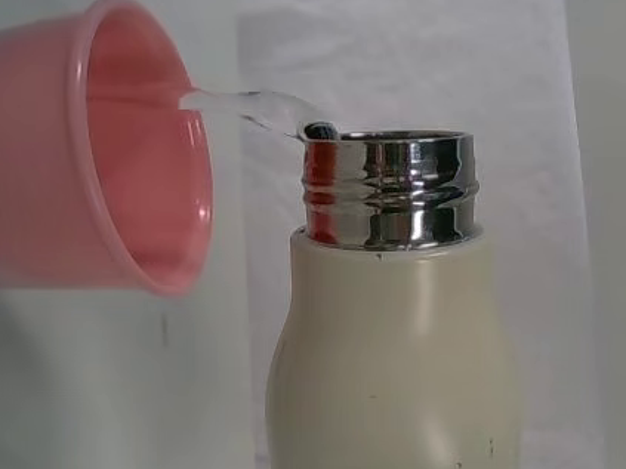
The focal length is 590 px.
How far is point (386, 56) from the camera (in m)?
0.566
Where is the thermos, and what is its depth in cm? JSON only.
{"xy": [395, 446], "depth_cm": 13.1}
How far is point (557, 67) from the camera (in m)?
0.555
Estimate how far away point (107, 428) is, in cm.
25.9
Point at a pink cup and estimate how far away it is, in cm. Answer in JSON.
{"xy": [58, 163], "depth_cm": 10.8}
